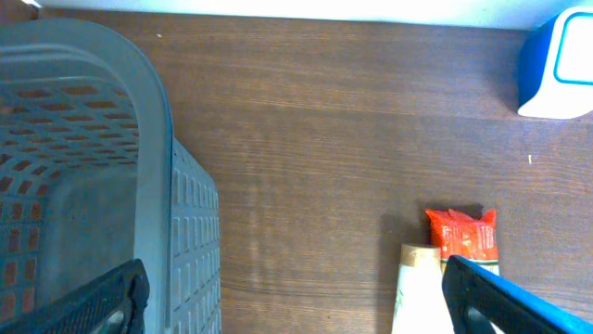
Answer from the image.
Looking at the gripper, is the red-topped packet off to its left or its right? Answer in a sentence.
To line up with the red-topped packet, the gripper must shift right.
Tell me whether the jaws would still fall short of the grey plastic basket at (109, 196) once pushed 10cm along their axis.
yes
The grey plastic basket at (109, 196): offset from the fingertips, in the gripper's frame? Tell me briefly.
Move 27.1cm left, 15.4cm down and 29.7cm forward.
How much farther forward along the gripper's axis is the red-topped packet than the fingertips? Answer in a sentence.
To be level with the red-topped packet, the gripper must still advance 23.3cm.
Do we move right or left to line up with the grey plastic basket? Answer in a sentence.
The lateral correction needed for the grey plastic basket is to the left.
